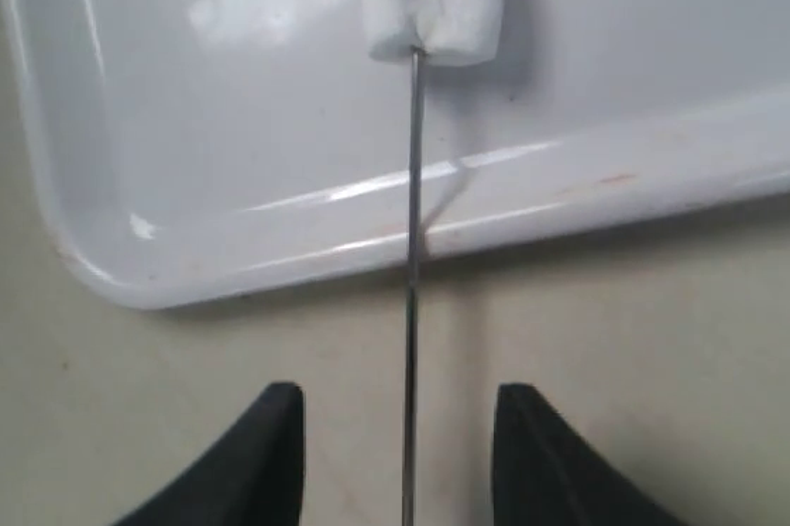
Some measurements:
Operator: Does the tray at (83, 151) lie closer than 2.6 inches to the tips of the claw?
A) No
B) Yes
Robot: A
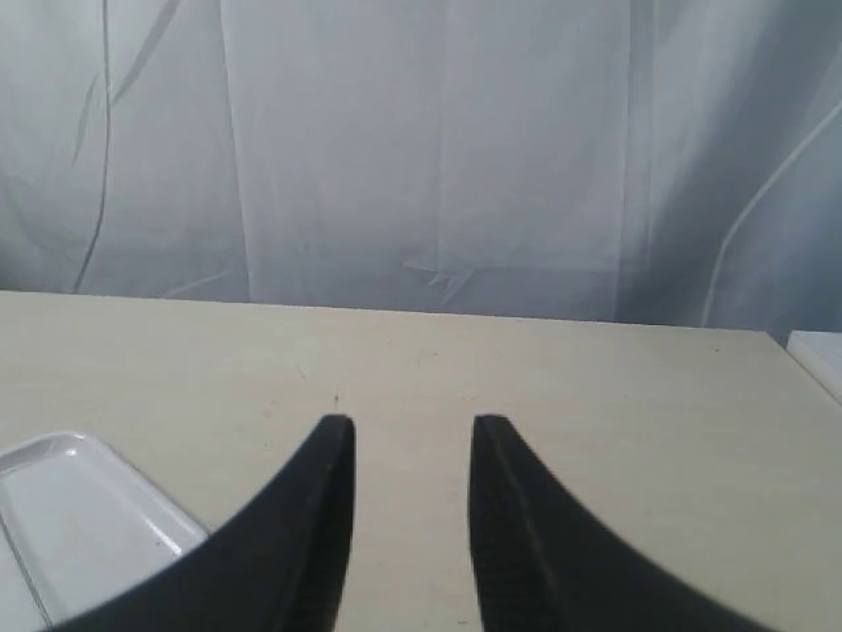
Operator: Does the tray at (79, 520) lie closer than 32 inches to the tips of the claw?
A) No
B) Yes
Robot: B
